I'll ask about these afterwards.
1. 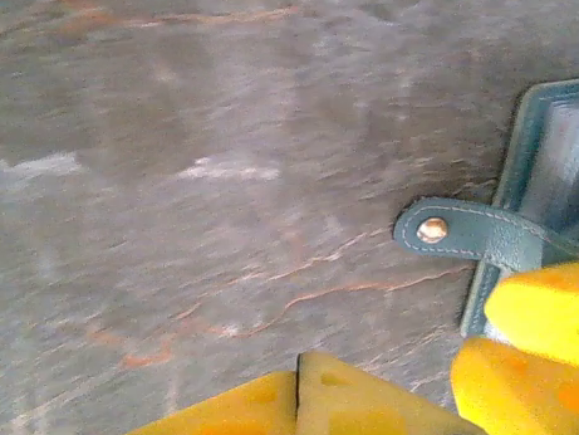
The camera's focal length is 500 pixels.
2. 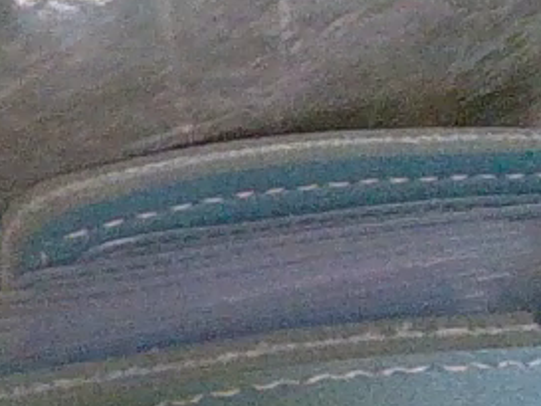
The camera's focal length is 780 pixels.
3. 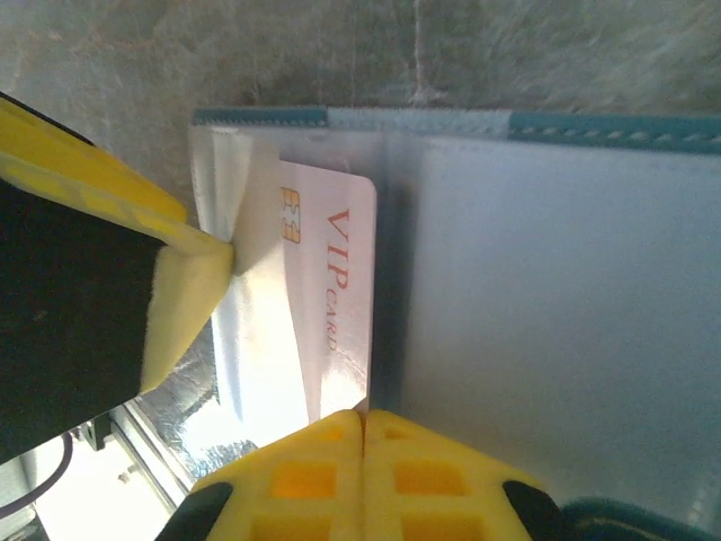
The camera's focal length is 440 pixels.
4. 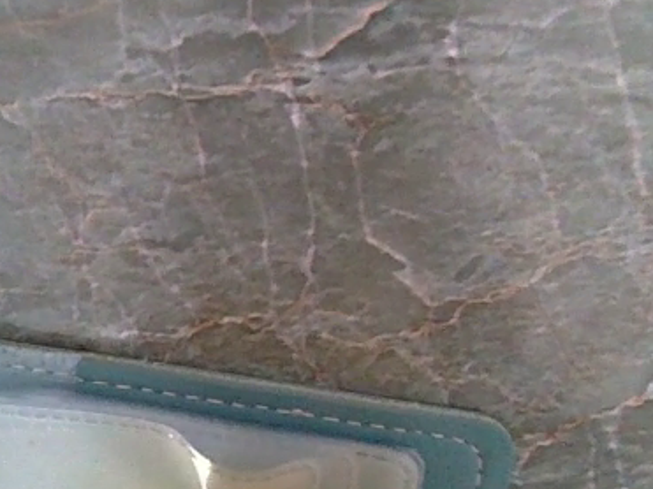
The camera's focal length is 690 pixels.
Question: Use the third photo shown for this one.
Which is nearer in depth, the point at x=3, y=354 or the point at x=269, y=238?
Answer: the point at x=3, y=354

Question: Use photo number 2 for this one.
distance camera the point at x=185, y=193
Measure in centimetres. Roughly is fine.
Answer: 6 centimetres, roughly.

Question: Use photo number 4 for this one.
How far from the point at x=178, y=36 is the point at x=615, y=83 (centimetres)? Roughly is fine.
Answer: I get 5 centimetres.

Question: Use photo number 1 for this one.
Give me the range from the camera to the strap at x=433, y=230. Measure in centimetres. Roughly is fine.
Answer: Looks like 16 centimetres.

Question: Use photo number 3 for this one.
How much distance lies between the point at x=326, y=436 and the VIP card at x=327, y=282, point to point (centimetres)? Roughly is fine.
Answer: They're about 3 centimetres apart.

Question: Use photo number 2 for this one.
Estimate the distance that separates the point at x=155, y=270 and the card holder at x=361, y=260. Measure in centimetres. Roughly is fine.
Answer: About 2 centimetres, straight-line.

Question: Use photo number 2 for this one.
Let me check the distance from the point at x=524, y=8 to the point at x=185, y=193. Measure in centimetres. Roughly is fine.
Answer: 4 centimetres

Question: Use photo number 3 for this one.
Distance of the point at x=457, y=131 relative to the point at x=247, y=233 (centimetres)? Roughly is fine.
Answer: roughly 5 centimetres

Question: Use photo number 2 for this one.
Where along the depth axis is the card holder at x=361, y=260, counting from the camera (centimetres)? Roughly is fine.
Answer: Somewhere near 7 centimetres.

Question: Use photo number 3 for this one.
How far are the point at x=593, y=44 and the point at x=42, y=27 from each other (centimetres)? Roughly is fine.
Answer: roughly 24 centimetres

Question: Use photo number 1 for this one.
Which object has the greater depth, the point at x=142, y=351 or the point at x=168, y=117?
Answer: Probably the point at x=142, y=351.

